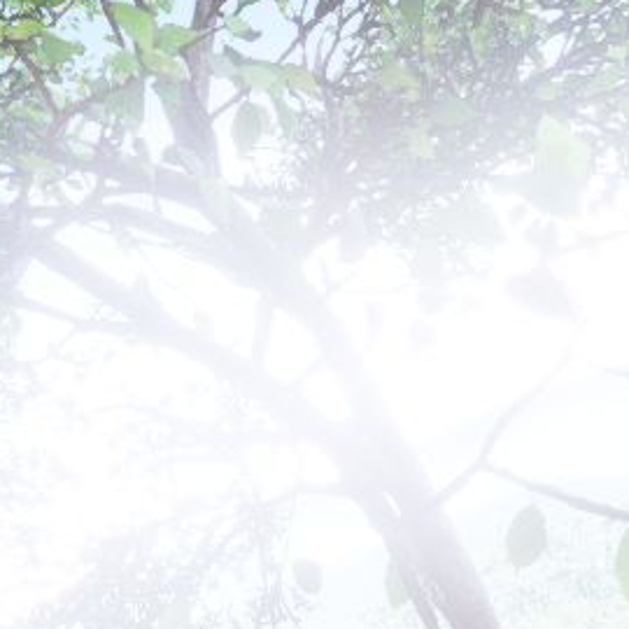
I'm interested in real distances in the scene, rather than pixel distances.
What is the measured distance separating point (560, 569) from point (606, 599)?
742 centimetres

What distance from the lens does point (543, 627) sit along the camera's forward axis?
22.5 m

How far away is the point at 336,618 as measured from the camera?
39.1m

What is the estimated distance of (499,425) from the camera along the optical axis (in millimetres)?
1529

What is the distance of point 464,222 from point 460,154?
4.87m

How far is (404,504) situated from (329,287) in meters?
6.56

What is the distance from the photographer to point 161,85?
2945mm

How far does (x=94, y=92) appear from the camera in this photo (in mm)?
2771

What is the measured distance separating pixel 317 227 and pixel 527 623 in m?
20.9

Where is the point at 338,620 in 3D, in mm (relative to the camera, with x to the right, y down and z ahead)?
(1295, 16505, 38215)

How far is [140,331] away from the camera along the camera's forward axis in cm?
243

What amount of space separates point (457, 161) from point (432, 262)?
467cm

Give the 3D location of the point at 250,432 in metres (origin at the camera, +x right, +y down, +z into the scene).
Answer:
(-0.69, 1.30, 7.90)

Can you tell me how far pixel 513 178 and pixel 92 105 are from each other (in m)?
1.75

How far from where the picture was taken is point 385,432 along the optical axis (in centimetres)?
793

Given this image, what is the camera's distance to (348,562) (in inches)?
2814

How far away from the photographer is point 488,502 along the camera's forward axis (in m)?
75.5

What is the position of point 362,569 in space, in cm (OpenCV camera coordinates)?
(403, 2186, 6115)
